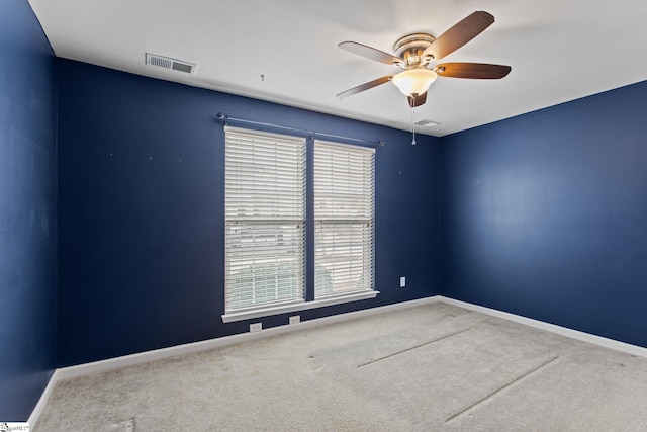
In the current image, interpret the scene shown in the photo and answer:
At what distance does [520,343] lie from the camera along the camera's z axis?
3285 mm

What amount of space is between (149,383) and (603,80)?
16.0 feet

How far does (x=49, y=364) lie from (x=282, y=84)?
3027mm

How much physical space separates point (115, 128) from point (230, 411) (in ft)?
8.27

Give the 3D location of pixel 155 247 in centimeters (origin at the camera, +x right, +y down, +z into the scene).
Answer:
(-158, 29, 293)

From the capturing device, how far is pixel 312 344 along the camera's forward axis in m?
3.26

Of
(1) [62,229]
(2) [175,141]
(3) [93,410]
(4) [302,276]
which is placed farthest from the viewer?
(4) [302,276]

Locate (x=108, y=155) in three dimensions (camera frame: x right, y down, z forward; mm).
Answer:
(-1894, -535, 2756)

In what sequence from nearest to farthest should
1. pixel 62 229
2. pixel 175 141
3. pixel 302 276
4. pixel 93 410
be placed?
pixel 93 410, pixel 62 229, pixel 175 141, pixel 302 276

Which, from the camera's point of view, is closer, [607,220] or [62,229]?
[62,229]

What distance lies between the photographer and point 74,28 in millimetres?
2203

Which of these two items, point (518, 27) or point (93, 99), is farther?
point (93, 99)

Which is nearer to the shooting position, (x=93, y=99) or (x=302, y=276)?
(x=93, y=99)

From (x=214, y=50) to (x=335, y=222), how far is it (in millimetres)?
2313

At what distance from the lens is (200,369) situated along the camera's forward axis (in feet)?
8.86

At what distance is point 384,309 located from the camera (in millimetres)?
4398

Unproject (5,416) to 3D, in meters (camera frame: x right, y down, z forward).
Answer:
(-1.64, 1.04, 1.62)

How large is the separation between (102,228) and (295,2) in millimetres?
2387

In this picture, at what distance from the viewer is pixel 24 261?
1.92 meters

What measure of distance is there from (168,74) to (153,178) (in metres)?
0.97

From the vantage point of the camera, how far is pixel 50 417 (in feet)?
6.74

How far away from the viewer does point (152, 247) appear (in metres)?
2.92

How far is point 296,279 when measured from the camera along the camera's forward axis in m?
3.74
